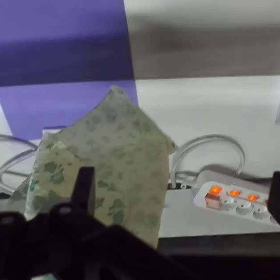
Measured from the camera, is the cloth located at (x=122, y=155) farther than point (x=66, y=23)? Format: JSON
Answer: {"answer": false}
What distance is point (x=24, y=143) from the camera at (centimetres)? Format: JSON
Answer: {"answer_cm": 66.1}
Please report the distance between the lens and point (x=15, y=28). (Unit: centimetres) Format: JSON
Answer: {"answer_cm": 54.0}
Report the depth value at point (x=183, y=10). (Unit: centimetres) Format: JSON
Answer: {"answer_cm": 53.9}
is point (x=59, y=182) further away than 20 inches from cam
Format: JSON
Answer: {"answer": false}
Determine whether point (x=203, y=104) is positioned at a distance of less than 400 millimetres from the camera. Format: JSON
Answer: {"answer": false}
